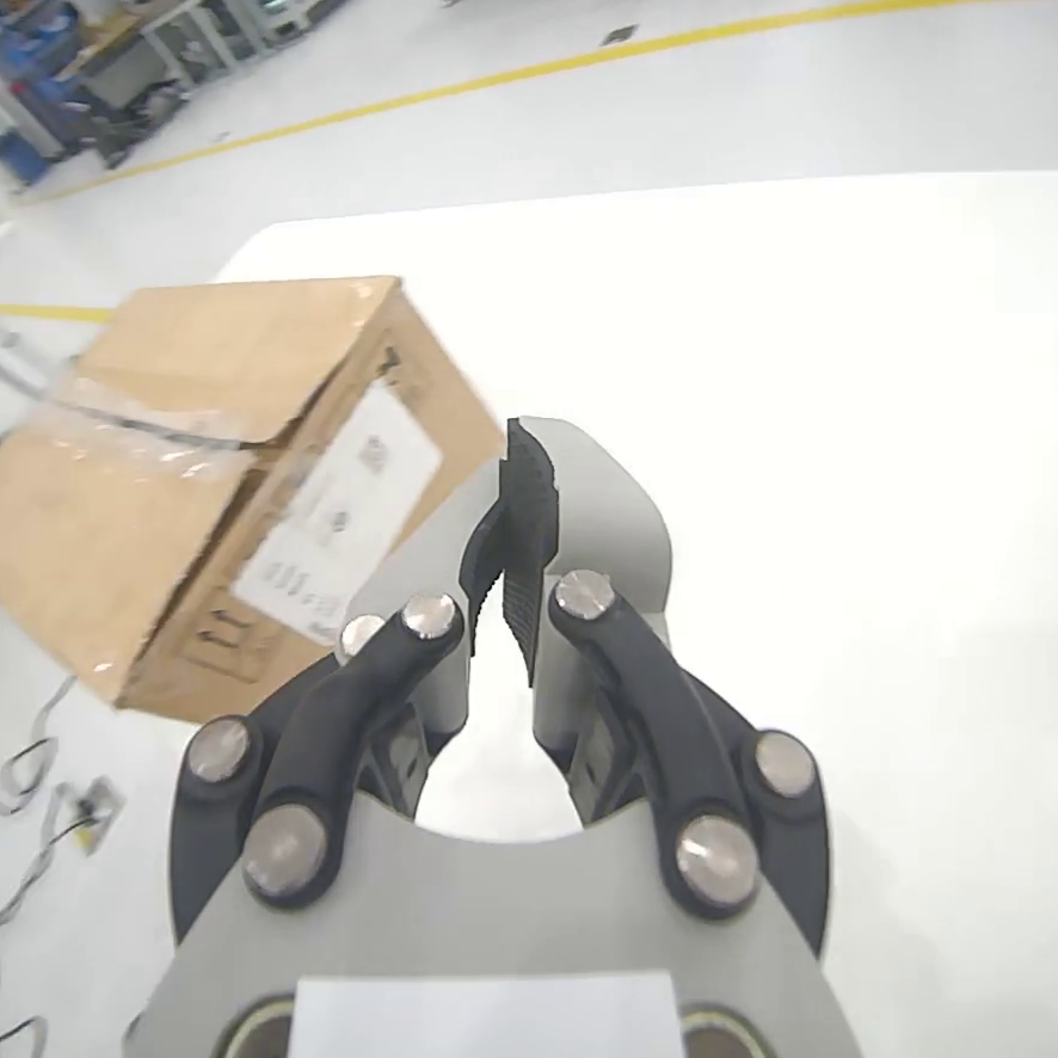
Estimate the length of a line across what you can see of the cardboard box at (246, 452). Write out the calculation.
Actual size ≈ 23.4 cm
Edge pixels: (62, 662), (398, 281)
Size in the image = √((398 − 62)² + (662 − 281)²) = 508 px
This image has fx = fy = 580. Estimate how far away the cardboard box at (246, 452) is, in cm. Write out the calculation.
Depth = focal length × actual size / size in the image = 580 × 23.4 / 508 = 26.7 cm
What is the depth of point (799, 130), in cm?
147.5
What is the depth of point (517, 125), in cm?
211.0
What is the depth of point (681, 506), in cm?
35.4
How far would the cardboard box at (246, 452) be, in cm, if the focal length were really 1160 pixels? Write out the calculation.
Depth = focal length × actual size / size in the image = 1160 × 23.4 / 508 = 53.4 cm
